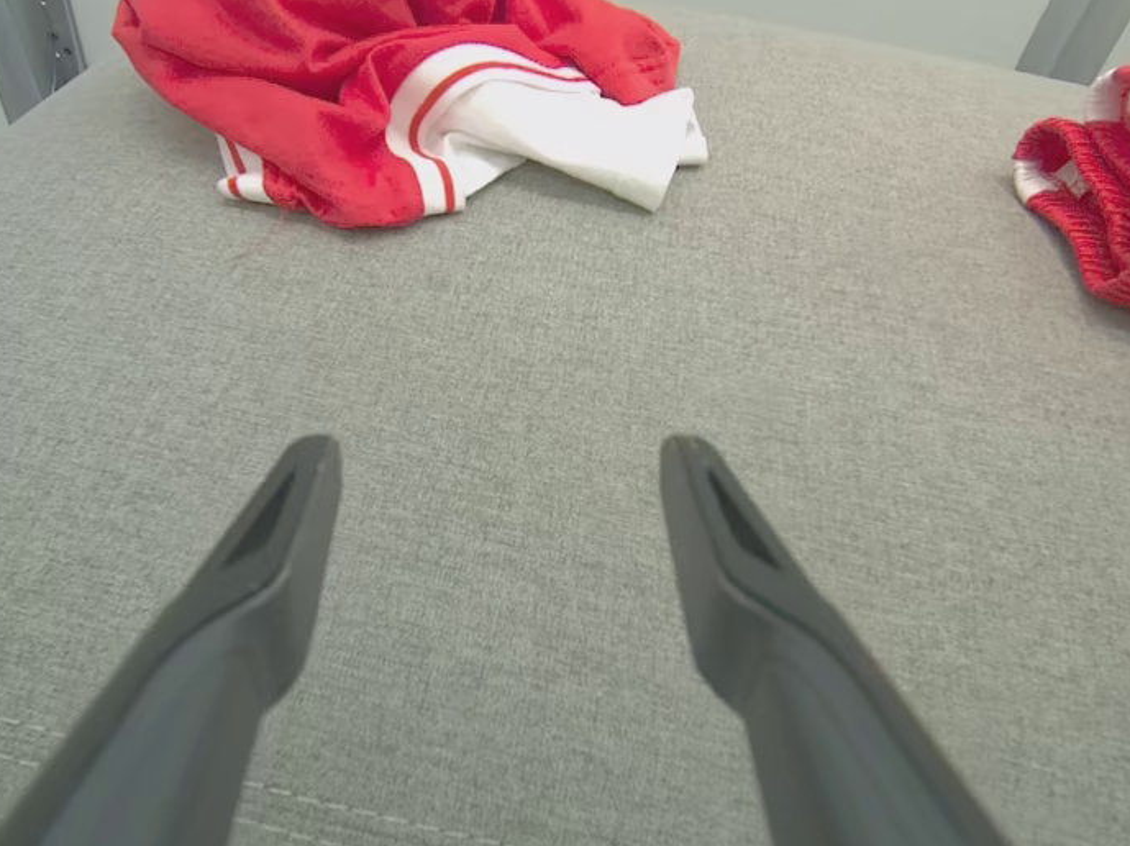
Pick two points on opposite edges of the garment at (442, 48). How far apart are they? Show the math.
True size ~ 20.2 cm
Edges: (137, 68), (666, 34)
Size in pixels = sqrt((666 - 137)**2 + (68 - 34)**2) = 530 px
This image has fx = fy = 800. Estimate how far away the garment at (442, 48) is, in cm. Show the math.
Depth = focal length * true size / size in pixels = 800 * 20.2 / 530 = 30.5 cm
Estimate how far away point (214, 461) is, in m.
0.211
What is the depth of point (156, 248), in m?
0.262
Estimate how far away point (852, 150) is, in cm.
32.9
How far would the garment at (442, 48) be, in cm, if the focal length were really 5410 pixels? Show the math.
Depth = focal length * true size / size in pixels = 5410 * 20.2 / 530 = 206.2 cm
